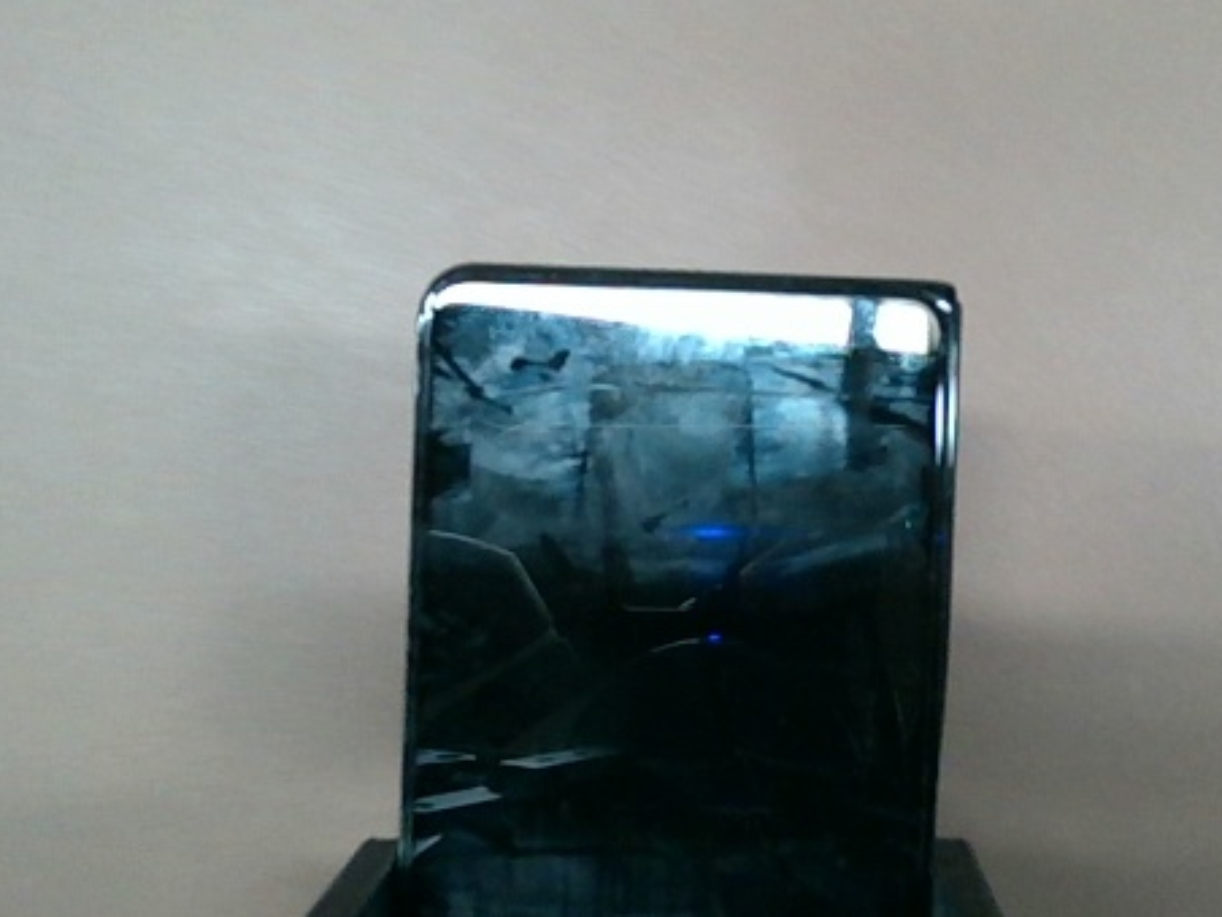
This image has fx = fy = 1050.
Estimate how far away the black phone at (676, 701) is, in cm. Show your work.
Actual span ≈ 6.9 cm
Edge pixels: (408, 692), (938, 710)
Apparent span = √((938 - 408)² + (710 - 692)²) = 530 px
Distance from the camera = focal length × actual span / apparent span = 1050 × 6.9 / 530 = 13.7 cm
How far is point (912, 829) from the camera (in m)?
0.134
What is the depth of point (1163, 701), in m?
0.203
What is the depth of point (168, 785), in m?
0.189
